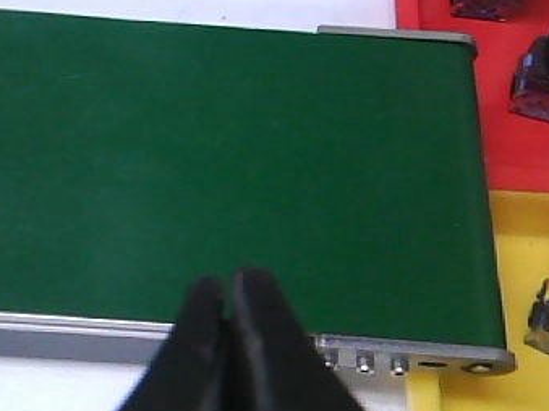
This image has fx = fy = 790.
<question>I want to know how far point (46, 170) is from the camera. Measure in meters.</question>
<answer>0.346m</answer>
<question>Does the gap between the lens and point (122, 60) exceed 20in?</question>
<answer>No</answer>
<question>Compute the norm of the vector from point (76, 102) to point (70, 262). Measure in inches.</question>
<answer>3.0in</answer>
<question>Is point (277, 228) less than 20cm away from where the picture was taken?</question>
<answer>No</answer>
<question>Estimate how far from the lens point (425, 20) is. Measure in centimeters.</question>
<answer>47.3cm</answer>
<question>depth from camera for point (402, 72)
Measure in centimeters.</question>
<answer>38.0cm</answer>
